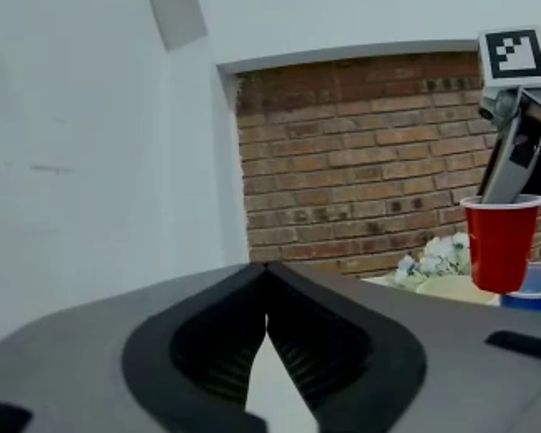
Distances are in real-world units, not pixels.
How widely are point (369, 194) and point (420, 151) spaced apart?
0.239 m

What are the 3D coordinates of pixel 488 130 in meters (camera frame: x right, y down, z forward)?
(0.823, -0.265, 0.731)

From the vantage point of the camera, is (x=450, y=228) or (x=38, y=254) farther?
(x=450, y=228)

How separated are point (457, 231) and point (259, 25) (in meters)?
0.973

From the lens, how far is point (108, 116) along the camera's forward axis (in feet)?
1.409

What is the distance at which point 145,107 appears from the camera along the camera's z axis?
0.557m

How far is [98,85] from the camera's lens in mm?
389

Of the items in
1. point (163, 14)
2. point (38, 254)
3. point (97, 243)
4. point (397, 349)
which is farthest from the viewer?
point (163, 14)

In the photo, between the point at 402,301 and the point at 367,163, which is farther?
the point at 367,163

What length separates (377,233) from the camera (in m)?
0.825

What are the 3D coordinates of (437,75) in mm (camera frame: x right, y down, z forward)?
(631, -479, 725)

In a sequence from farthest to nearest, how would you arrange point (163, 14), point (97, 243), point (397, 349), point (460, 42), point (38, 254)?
1. point (460, 42)
2. point (163, 14)
3. point (97, 243)
4. point (38, 254)
5. point (397, 349)

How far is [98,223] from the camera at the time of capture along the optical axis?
16.60 inches

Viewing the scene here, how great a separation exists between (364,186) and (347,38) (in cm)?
48.1

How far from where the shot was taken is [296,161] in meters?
0.825

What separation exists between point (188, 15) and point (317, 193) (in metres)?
0.696

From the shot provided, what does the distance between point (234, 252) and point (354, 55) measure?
74.2 cm

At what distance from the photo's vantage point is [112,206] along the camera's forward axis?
1.502 feet

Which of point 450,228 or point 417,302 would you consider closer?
point 417,302

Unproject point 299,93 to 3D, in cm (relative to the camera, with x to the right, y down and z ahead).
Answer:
(10.5, -42.1, 79.2)

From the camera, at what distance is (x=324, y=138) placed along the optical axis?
80.4cm

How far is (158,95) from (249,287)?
702 mm

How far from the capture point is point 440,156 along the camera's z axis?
768mm
